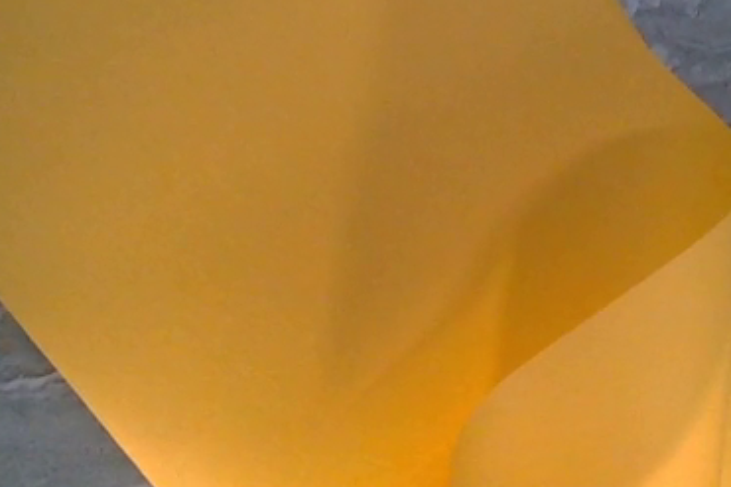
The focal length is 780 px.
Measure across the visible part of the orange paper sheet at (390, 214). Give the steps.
Physical size: about 9.7 cm
Edge pixels: (119, 440), (625, 19)
Size in pixels = sqrt((625 - 119)^2 + (440 - 19)^2) = 658 px
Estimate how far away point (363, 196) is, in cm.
10.8
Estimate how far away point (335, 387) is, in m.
0.10
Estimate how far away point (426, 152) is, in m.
0.11
